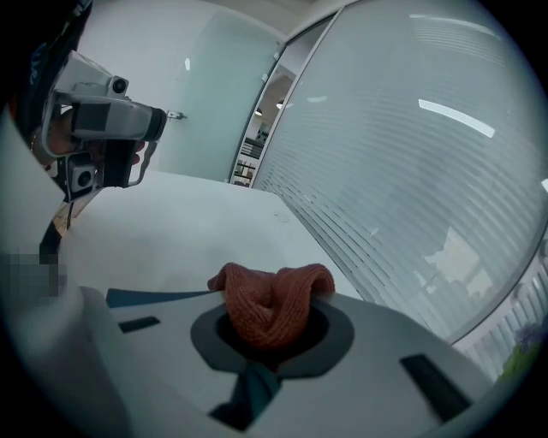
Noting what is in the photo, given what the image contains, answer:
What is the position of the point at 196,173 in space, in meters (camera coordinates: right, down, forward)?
(-1.010, -0.565, 1.452)

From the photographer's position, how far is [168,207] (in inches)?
9.79

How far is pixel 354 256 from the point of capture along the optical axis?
1.033 ft

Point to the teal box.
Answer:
[152,297]

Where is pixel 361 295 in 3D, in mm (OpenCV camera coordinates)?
(230, 209, 276)

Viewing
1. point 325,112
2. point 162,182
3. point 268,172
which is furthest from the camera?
point 268,172

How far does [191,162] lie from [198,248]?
1.621m

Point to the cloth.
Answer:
[270,301]

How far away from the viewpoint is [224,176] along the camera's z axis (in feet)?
5.435

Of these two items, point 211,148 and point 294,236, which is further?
point 211,148

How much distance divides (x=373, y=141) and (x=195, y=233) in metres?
0.499

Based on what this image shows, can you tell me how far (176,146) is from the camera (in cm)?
116.3

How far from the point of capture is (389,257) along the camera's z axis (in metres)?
0.240

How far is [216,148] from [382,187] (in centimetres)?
168.4

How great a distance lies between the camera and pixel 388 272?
9.23 inches

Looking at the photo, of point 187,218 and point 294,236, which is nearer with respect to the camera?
point 187,218

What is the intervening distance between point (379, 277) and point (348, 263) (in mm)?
93

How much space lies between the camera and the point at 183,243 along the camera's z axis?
7.95 inches

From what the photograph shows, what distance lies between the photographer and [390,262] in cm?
23.6
